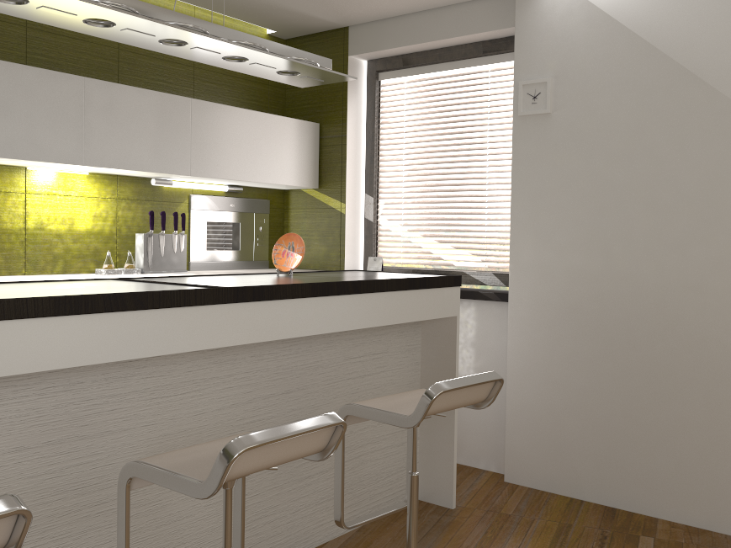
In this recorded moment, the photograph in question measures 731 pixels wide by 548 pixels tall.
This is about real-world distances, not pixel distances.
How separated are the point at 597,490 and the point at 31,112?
3263 millimetres

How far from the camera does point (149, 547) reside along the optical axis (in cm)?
251

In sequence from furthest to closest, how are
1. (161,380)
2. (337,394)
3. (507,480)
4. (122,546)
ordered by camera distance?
(507,480)
(337,394)
(161,380)
(122,546)

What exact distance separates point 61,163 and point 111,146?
286mm

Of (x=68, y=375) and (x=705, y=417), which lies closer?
(x=68, y=375)

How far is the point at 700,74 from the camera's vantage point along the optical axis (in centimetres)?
337

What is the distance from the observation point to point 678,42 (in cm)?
343

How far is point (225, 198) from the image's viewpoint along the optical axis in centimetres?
476

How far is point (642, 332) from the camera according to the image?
357 cm

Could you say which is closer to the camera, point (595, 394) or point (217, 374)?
point (217, 374)

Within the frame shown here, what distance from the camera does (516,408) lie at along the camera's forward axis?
13.1 feet

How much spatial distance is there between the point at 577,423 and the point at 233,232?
2.42 meters

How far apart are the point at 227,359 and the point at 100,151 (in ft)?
5.12

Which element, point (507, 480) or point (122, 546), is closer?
point (122, 546)

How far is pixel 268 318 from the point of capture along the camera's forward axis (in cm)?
260

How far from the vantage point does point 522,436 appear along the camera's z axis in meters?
3.98

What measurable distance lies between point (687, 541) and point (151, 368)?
7.95 feet

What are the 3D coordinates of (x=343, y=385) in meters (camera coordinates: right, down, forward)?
(-0.10, 0.49, 3.26)

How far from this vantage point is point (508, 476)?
404 centimetres

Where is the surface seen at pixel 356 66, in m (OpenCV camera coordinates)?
(-0.06, -1.36, 4.87)

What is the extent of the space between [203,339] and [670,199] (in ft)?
7.54

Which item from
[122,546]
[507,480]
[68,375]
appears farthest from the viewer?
[507,480]

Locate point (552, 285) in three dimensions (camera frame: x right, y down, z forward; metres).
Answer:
(0.97, 0.06, 3.86)
